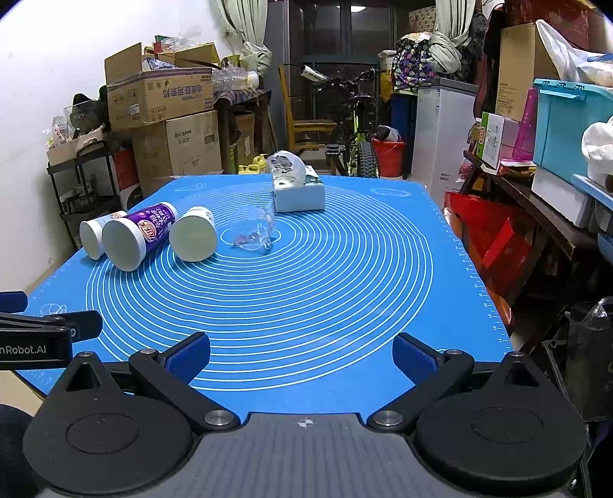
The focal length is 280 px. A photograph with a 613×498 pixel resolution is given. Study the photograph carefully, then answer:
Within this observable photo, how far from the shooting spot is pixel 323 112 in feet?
9.626

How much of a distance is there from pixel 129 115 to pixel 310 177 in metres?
0.940

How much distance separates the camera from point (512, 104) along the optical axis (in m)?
0.743

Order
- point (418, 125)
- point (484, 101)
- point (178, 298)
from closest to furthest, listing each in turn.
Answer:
point (178, 298) → point (484, 101) → point (418, 125)

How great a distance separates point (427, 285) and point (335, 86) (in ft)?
4.901

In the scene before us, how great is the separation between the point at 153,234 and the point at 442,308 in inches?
15.83

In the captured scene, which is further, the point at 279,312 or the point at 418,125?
the point at 418,125

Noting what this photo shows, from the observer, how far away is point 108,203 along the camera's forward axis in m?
1.079

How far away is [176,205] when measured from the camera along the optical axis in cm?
56.8

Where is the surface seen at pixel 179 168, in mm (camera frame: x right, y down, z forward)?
(-555, -447, 1123)

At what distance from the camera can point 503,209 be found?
911 mm

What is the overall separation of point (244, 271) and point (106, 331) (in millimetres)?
194

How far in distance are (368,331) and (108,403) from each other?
253mm

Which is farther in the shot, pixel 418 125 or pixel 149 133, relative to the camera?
pixel 418 125

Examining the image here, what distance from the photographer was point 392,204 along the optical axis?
0.553 metres

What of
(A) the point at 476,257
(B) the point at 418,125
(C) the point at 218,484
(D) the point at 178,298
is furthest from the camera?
(B) the point at 418,125

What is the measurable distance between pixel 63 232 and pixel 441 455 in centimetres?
168.1

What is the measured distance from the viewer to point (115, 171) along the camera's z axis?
1.057m

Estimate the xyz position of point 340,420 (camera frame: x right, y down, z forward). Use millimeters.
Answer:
(8, 33, 56)

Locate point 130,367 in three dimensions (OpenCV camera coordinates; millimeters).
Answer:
(-57, 32, 77)

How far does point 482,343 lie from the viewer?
0.826ft

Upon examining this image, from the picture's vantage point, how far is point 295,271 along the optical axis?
0.364 m

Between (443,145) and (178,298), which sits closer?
(178,298)
